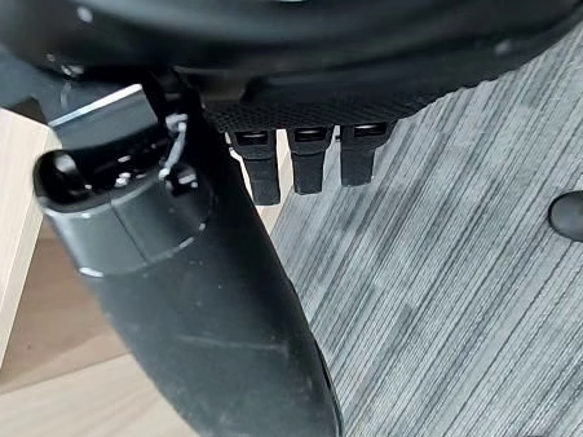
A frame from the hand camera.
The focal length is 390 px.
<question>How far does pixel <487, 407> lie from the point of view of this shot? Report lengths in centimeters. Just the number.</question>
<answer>59.9</answer>
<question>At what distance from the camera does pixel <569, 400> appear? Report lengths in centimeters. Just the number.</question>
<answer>55.6</answer>
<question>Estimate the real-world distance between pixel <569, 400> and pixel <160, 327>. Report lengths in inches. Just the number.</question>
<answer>26.5</answer>
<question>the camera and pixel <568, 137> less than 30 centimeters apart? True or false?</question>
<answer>false</answer>
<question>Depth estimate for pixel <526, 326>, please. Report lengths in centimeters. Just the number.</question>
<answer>58.1</answer>
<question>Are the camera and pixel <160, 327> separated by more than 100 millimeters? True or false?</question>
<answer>false</answer>
